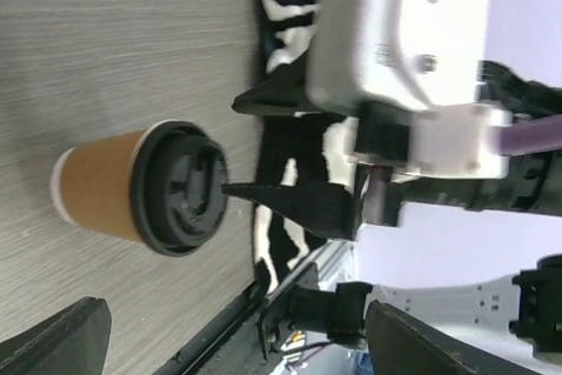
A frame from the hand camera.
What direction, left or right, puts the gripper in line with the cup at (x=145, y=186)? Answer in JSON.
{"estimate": "left"}

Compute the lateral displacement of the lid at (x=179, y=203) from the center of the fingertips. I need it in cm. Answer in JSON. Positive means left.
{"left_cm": 3.7}

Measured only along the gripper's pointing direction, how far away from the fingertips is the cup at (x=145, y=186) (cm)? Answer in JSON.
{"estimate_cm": 12.2}

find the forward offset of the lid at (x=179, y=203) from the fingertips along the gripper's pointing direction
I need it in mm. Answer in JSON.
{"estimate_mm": 121}

